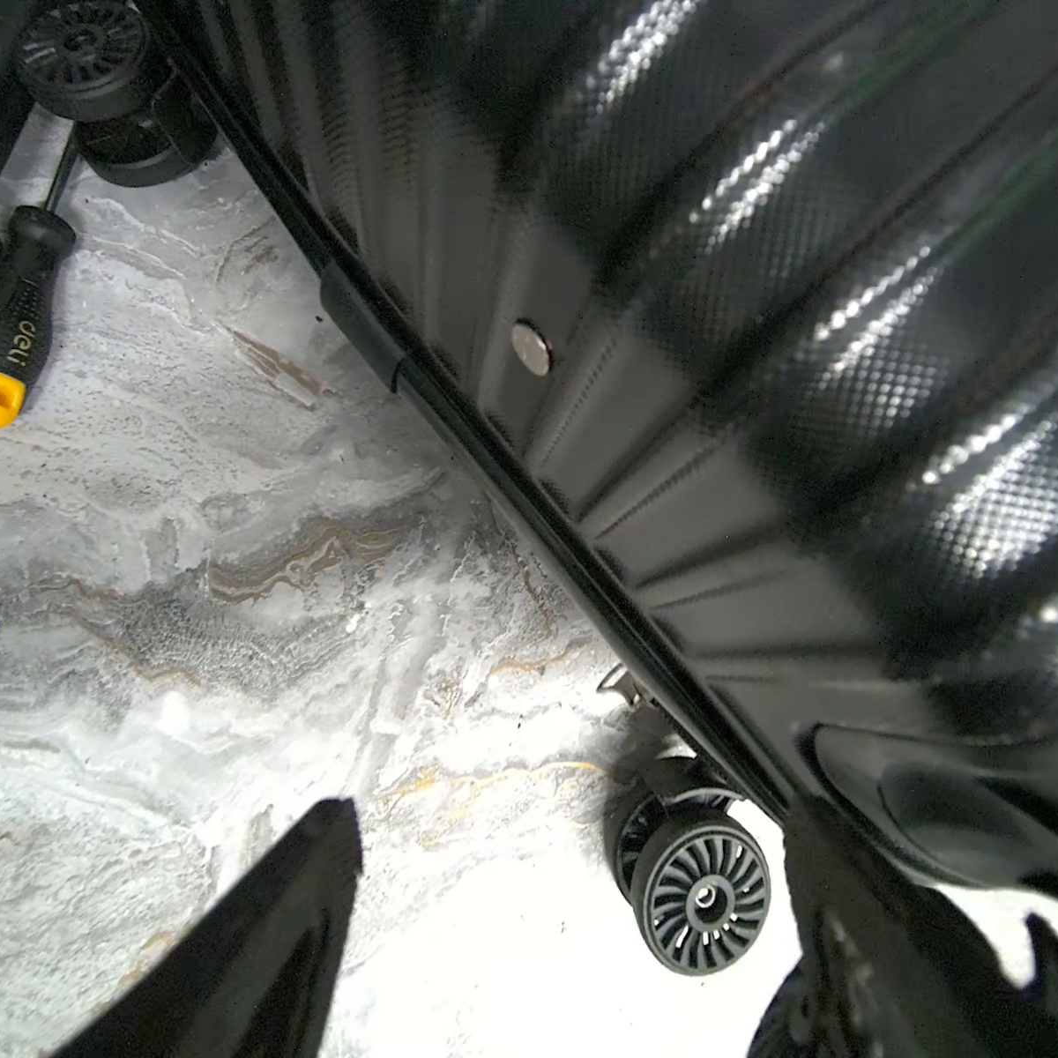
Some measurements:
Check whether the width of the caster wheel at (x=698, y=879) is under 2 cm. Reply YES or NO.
NO
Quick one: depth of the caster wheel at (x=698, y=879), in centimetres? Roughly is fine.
22 cm
